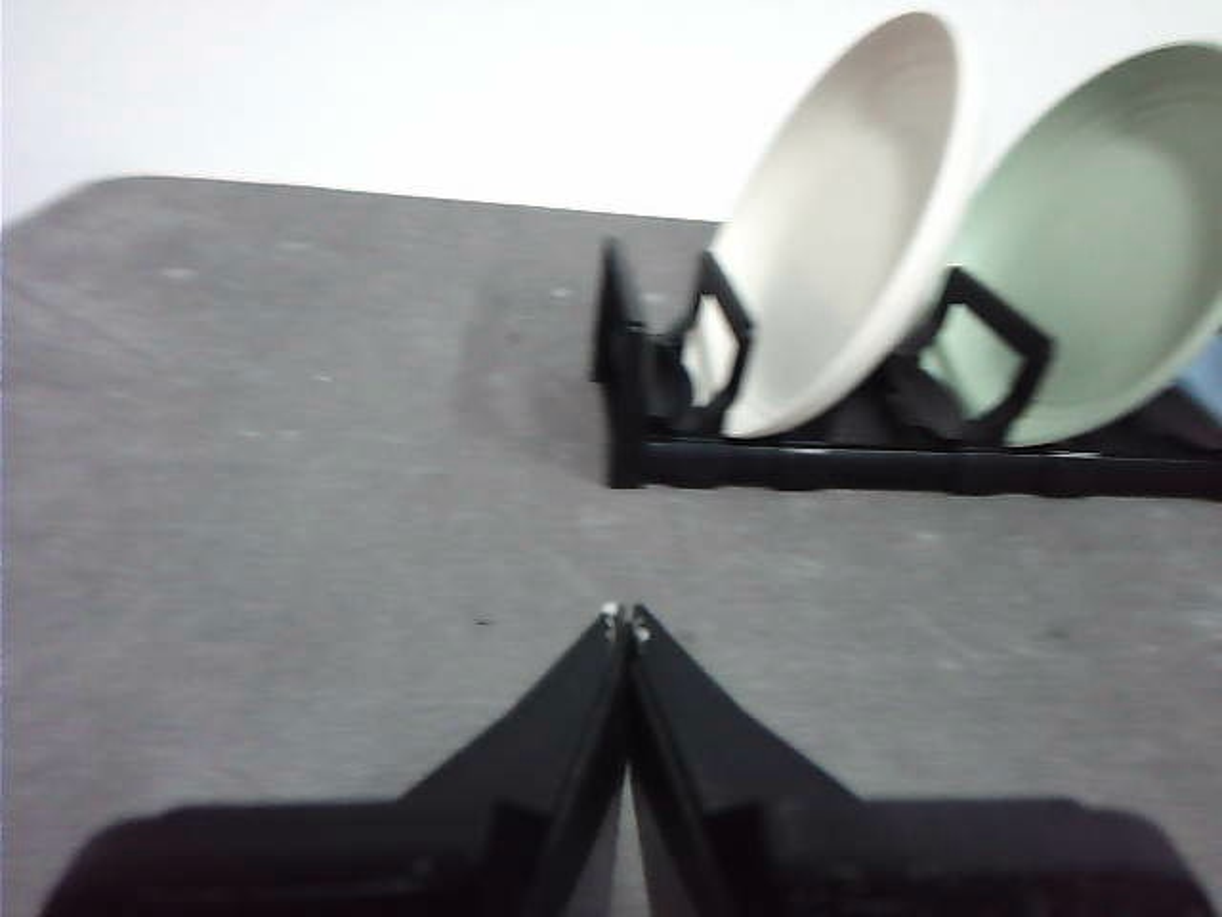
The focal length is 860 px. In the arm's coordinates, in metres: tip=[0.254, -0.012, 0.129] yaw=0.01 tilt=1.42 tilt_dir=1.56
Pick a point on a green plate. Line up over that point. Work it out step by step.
Green plate: pixel (1108, 251)
Going straight down, the gripper lands: below the picture
Offset right in the picture ≈ 0.240 m
Offset up in the picture ≈ 0.319 m
Picture right, in the arm's axes = (cos(yaw), sin(yaw)) = (cos(0.01), sin(0.01)) = (1.000, 0.010)
Picture up, in the arm's axes = (-sin(yaw), cos(yaw)) = (-0.010, 1.000)
Move = offset right × picture right + offset up × picture up = 0.240 × (1.000, 0.010) + 0.319 × (-0.010, 1.000) = (0.237, 0.321) m
Target = tip + move = (0.254, -0.012) + (0.237, 0.321) = (0.491, 0.309) m
Length of the move = √(0.237² + 0.321²) = 0.399 m
Lined up before moving (within 0.02 m)? 0.399 ≥ 0.02, so no
